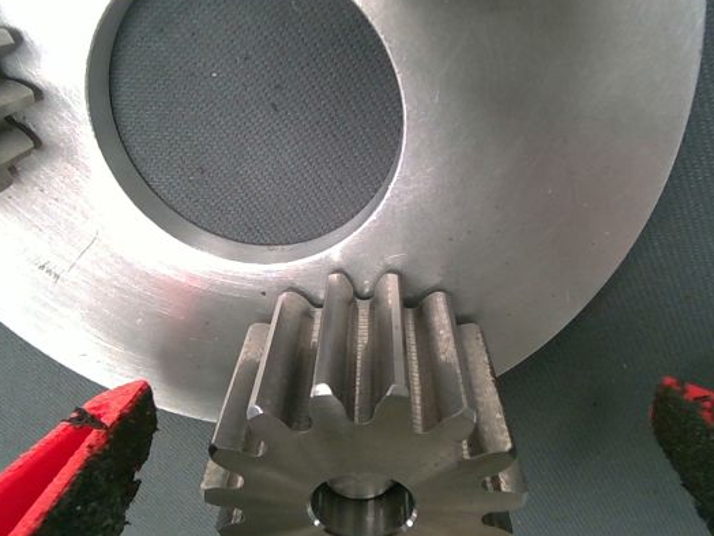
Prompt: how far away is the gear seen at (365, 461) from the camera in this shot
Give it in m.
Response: 0.076 metres

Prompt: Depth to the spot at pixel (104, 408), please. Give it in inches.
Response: 3.3 inches

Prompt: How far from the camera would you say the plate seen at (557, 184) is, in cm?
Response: 8.5 centimetres

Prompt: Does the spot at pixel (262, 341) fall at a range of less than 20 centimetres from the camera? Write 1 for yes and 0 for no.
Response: 1

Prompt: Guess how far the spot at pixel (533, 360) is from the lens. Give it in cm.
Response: 11.1 centimetres

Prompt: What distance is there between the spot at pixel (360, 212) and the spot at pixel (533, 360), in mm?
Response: 50 millimetres

